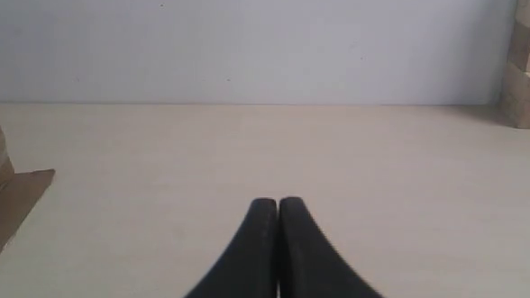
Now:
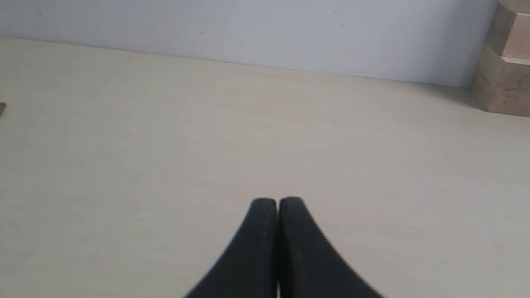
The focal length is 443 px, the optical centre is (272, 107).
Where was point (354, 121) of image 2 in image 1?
[383, 153]
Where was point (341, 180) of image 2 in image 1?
[375, 216]
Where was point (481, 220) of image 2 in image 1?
[521, 245]
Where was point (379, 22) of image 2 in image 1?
[397, 52]
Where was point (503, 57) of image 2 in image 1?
[527, 73]
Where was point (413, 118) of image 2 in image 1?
[442, 143]
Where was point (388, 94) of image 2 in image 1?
[415, 120]
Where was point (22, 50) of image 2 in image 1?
[64, 115]
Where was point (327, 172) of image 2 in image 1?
[361, 208]
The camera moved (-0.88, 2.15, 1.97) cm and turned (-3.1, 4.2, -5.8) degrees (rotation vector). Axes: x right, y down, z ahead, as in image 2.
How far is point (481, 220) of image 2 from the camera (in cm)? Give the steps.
Match in image 1: (521, 245)
Lens distortion: small
Corrected for the turn = (521, 245) rotated by (3.1, -4.2, 5.8) degrees = (463, 236)
Shift in x = 463 - 481 = -18 px
Pixels from centre = 463 - 272 = 191 px
Depth = (focal length * move right - pixels from centre * move ahead) / shift = (443 * (-0.88) - 191 * 1.97) / (-18) = (-389.84 - 376.27) / (-18) = -766.11 / (-18) = 42.6 cm
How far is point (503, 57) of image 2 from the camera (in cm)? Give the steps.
Match in image 1: (527, 73)
Lens distortion: small
Corrected for the turn = (527, 73) rotated by (3.1, -4.2, 5.8) degrees = (490, 74)
Shift in y = 74 - 57 = 17 px
Pixels from centre = 74 - 107 = -33 px
Depth = (focal length * move down - pixels from centre * move ahead) / shift = (443 * 2.15 - (-33) * 1.97) / 17 = (952.45 - (-65.01)) / 17 = 1017.46 / 17 = 59.9 cm
